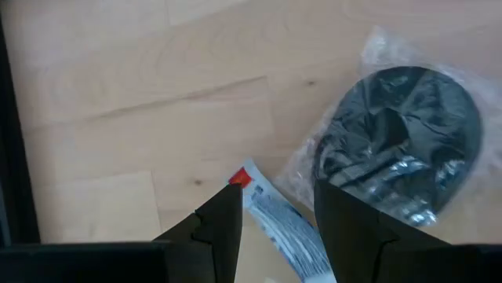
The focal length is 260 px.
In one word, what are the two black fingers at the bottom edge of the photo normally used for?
Gripping

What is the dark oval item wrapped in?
Clear plastic

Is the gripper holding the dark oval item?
No, it is not

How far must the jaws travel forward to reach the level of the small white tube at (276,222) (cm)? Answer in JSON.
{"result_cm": 3.7}

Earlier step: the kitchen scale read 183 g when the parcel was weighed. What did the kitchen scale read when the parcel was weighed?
The kitchen scale read 183 g.

